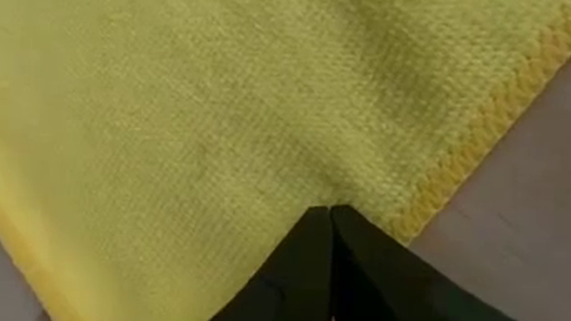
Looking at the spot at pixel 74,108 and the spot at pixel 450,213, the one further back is the spot at pixel 74,108.
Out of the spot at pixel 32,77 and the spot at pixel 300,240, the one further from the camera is the spot at pixel 32,77.
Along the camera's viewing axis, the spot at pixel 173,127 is 12.3 cm out.
